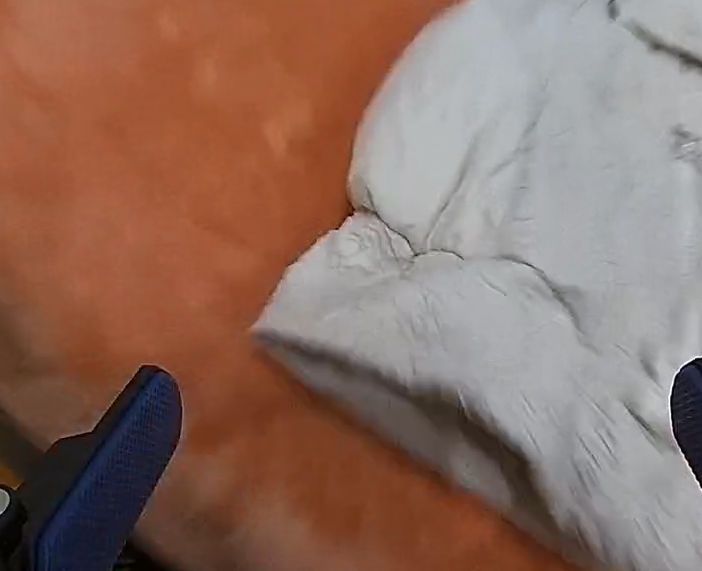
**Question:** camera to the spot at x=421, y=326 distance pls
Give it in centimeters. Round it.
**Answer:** 18

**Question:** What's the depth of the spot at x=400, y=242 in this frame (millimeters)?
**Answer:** 201

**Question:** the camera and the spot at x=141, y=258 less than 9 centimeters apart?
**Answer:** No.

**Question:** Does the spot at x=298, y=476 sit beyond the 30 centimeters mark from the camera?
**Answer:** No.

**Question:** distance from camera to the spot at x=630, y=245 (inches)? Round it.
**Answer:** 9

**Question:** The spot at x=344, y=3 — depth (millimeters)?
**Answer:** 284

